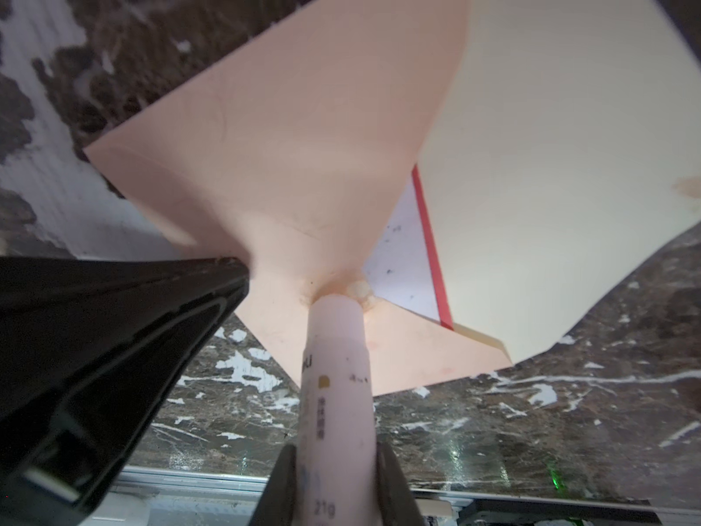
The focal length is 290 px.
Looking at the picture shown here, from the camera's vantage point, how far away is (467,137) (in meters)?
0.09

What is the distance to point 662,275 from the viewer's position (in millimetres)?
121

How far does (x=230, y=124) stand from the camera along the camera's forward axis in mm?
81

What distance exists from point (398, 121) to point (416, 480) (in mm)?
305

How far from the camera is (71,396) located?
2.27 inches

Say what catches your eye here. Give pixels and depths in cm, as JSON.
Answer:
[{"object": "pale pink glue stick", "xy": [335, 364], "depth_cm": 9.6}, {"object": "letter", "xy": [403, 254], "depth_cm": 11.0}, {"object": "envelope", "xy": [301, 136], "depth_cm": 8.3}]

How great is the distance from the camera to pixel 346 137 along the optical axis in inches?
3.30

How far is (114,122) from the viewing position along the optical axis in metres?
0.08

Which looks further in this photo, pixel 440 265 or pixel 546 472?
pixel 546 472

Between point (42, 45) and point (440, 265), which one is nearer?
point (42, 45)

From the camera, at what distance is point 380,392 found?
17.2 centimetres

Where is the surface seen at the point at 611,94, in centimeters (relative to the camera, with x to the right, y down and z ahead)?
(6.7, -4.1, 8.1)

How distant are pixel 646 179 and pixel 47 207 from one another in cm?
19.8

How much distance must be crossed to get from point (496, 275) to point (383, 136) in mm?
69

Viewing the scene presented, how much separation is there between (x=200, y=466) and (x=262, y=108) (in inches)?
12.05

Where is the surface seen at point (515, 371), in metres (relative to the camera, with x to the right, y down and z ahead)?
(0.087, 0.054, 0.162)

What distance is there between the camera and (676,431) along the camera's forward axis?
0.21m
